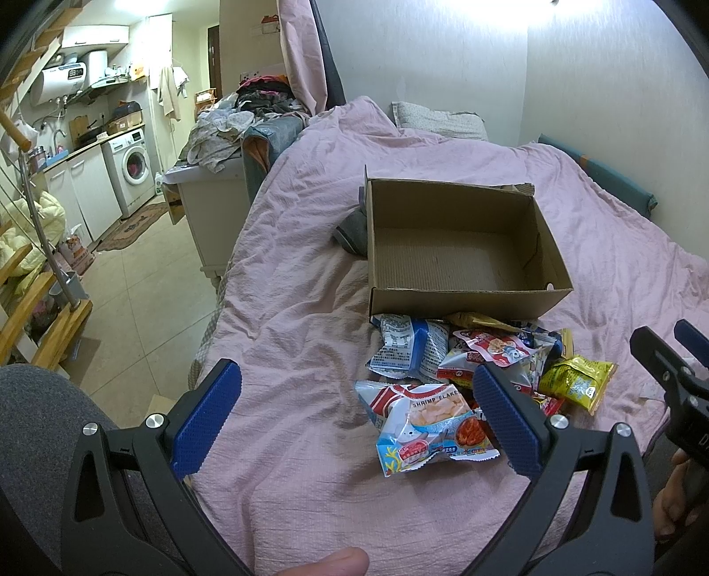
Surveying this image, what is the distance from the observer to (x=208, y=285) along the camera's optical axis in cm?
114.9

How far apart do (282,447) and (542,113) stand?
209.2 cm

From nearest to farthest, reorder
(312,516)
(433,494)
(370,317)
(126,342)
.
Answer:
(312,516), (433,494), (370,317), (126,342)

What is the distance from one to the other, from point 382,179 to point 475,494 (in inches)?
15.88

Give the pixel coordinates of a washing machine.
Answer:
[131,166]

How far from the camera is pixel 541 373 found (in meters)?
0.266

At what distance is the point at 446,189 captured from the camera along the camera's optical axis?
0.381 meters

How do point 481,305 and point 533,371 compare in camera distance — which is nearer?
point 533,371

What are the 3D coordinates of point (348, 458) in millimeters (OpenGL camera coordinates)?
(-7, -160, -215)

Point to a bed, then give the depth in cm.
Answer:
[443,146], 102.2 cm

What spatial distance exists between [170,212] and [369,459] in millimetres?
1097

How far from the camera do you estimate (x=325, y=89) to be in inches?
39.72

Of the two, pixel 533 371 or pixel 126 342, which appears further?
pixel 126 342

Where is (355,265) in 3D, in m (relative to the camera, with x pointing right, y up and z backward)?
(-0.001, 0.032, -0.451)

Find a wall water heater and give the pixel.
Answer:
(62, 82)

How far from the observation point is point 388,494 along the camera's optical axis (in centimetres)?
18.5

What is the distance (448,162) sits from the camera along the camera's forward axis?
3.025 feet

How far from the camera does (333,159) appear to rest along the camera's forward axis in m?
0.722

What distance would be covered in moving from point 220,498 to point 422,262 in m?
0.407

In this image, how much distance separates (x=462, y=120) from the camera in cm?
144.3
